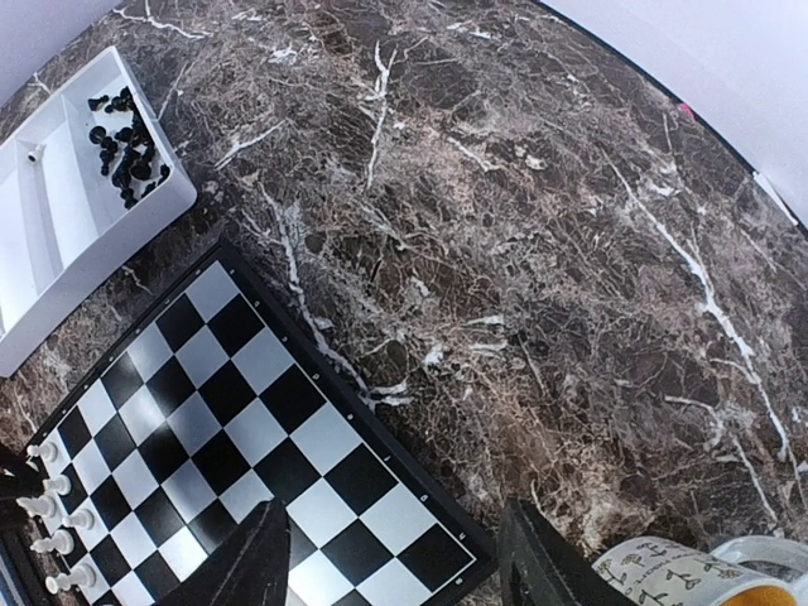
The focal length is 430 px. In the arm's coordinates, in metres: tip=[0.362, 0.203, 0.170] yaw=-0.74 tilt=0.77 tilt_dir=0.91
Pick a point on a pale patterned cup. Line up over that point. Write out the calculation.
Pale patterned cup: at (654, 571)
Going straight down, the gripper lands at: (414, 476)
Gap right in the picture ≈ 0.121 m
Gap up in the picture ≈ -0.055 m
Picture right, in the arm's axes = (cos(yaw), sin(yaw)) = (cos(-0.74), sin(-0.74)) = (0.738, -0.674)
Picture up, in the arm's axes = (-sin(yaw), cos(yaw)) = (0.674, 0.738)
Move = gap right · picture right + gap up · picture up = 0.121 · (0.738, -0.674) + (-0.055) · (0.674, 0.738) = (0.052, -0.122) m
New position = tip + move = (0.362, 0.203) + (0.052, -0.122) = (0.414, 0.081) m
Length of the move = √(0.052² + (-0.122)²) = 0.133 m
Lined up already (within 0.02 m)? 0.133 ≥ 0.02, so no
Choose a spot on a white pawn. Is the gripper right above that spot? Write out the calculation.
White pawn: at (82, 575)
Going straight down, the gripper lands at: (414, 476)
Gap right in the picture ≈ -0.237 m
Gap up in the picture ≈ -0.098 m
Picture right, in the arm's axes = (cos(yaw), sin(yaw)) = (cos(-0.74), sin(-0.74)) = (0.738, -0.674)
Picture up, in the arm's axes = (-sin(yaw), cos(yaw)) = (0.674, 0.738)
Move = gap right · picture right + gap up · picture up = -0.237 · (0.738, -0.674) + (-0.098) · (0.674, 0.738) = (-0.241, 0.087) m
New position = tip + move = (0.362, 0.203) + (-0.241, 0.087) = (0.121, 0.290) m
Length of the move = √((-0.241)² + 0.087²) = 0.256 m
Lined up (within 0.02 m)? 0.256 ≥ 0.02, so no
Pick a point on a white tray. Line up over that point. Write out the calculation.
White tray: at (68, 232)
Going straight down, the gripper lands at: (414, 476)
Gap right in the picture ≈ -0.321 m
Gap up in the picture ≈ 0.187 m
Picture right, in the arm's axes = (cos(yaw), sin(yaw)) = (cos(-0.74), sin(-0.74)) = (0.738, -0.674)
Picture up, in the arm's axes = (-sin(yaw), cos(yaw)) = (0.674, 0.738)
Move = gap right · picture right + gap up · picture up = -0.321 · (0.738, -0.674) + 0.187 · (0.674, 0.738) = (-0.111, 0.354) m
New position = tip + move = (0.362, 0.203) + (-0.111, 0.354) = (0.251, 0.557) m
Length of the move = √((-0.111)² + 0.354²) = 0.371 m
Lined up already (within 0.02 m)? 0.371 ≥ 0.02, so no
